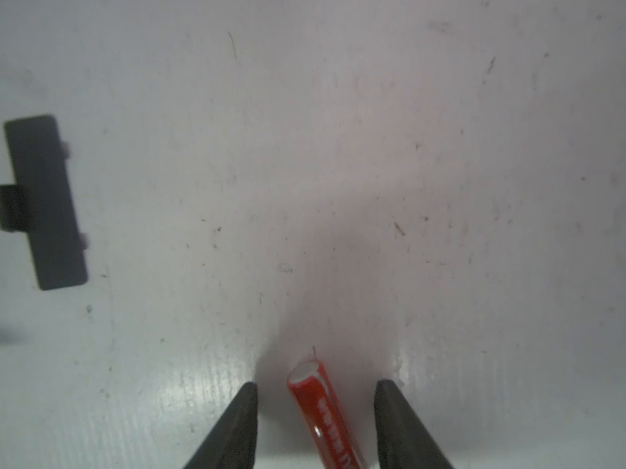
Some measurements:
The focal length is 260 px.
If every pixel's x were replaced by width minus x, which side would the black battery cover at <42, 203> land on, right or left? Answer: right
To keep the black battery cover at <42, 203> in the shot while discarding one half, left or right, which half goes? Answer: right
